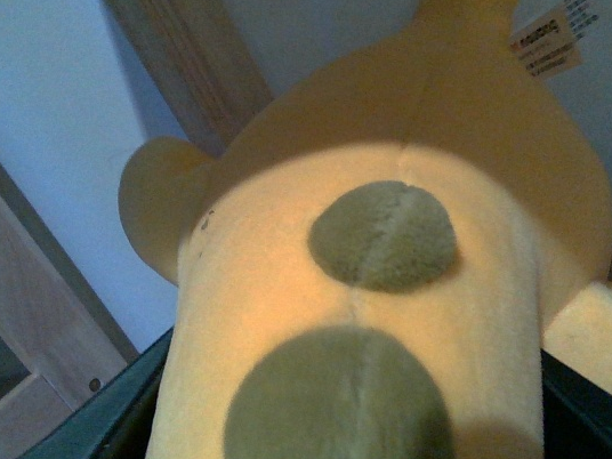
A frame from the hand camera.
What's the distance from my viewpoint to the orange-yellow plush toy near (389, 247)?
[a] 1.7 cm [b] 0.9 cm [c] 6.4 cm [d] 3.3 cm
[c] 6.4 cm
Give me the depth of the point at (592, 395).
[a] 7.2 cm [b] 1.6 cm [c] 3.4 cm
[a] 7.2 cm
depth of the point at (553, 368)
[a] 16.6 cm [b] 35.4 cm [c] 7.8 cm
[c] 7.8 cm
